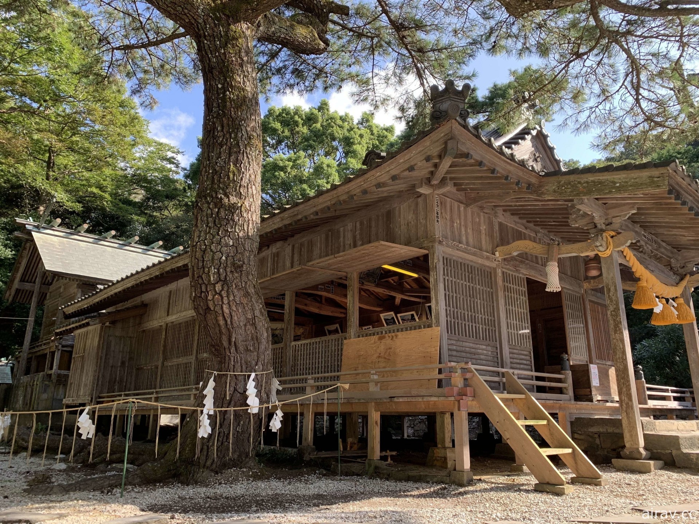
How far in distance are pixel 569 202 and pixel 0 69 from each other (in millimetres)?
25089

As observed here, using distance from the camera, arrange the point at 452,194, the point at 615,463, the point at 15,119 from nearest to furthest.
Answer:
the point at 615,463, the point at 452,194, the point at 15,119

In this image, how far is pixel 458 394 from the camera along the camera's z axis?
602 cm

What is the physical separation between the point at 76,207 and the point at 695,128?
27125 mm

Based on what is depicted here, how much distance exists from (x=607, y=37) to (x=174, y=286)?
10966mm

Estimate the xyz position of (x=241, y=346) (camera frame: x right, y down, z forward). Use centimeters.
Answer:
(-136, 106, 643)

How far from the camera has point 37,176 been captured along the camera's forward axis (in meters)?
25.2

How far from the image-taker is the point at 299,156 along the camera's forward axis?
27.8 m

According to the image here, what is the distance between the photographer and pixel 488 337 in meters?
8.07

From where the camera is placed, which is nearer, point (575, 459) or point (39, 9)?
point (575, 459)

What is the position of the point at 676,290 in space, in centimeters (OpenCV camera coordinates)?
(611, 54, 954)

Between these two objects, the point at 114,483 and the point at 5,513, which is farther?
the point at 114,483

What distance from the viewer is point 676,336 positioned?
49.8 ft

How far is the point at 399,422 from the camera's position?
57.0 ft

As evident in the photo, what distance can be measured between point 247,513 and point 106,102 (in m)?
28.1

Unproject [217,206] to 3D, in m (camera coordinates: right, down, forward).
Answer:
(-1.72, -0.73, 6.68)

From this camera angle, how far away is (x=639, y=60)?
26.9ft

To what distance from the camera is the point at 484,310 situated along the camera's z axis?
8156mm

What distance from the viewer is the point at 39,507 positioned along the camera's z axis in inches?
188

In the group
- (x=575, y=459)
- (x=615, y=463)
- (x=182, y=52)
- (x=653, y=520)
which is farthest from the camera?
(x=182, y=52)

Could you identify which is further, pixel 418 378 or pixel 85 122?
pixel 85 122

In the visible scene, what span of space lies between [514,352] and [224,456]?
4.88 m

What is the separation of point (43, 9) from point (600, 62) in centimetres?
1017
